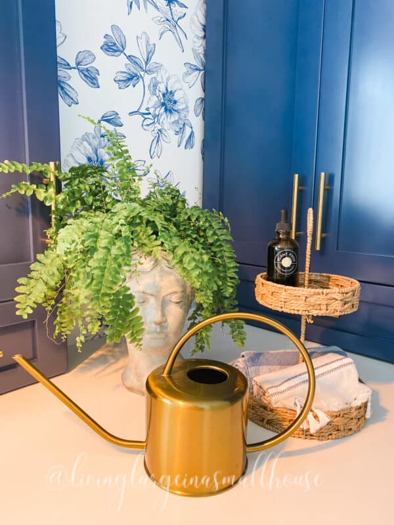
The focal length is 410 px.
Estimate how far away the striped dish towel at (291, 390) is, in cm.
74.8
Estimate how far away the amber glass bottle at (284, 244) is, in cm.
88.0
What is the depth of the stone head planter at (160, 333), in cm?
82.3
